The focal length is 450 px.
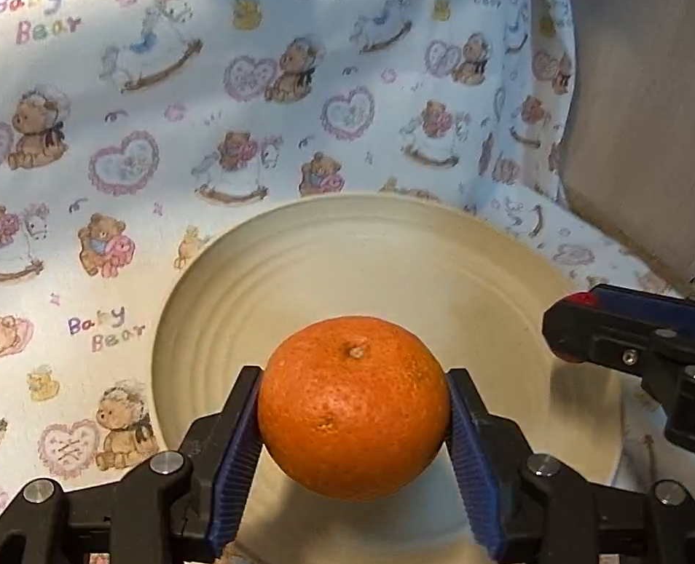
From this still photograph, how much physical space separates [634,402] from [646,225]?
17.2 centimetres

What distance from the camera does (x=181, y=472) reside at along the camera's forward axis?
0.074 metres

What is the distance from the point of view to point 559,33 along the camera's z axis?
0.903 ft

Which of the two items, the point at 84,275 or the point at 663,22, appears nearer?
the point at 84,275

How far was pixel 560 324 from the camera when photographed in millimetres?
145

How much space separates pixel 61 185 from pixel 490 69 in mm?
276

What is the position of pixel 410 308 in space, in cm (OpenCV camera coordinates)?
(3.0, 1.3, 21.0)

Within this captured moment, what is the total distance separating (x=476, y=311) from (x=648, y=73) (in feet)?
0.773

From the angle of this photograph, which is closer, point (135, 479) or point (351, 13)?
point (135, 479)

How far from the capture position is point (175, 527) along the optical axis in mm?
64

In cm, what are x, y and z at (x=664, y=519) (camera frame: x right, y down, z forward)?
(5.5, 4.3, 5.6)

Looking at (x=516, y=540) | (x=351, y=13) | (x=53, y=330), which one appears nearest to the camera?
(x=516, y=540)

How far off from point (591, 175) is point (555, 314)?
24.6 centimetres

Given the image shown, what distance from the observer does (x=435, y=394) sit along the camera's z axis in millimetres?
102

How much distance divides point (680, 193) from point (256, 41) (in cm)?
31.1

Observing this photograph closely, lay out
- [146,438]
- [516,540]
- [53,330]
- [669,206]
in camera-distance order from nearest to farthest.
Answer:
1. [516,540]
2. [146,438]
3. [53,330]
4. [669,206]

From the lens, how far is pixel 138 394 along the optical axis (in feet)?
0.551

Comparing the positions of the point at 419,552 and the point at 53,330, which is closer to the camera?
the point at 419,552

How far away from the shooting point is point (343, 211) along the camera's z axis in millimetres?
230

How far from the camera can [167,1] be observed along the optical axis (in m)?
0.148

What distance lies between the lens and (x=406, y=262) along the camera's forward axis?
228 mm

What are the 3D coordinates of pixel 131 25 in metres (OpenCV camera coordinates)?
(-0.089, -0.105, 0.146)

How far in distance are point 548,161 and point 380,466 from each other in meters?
0.327
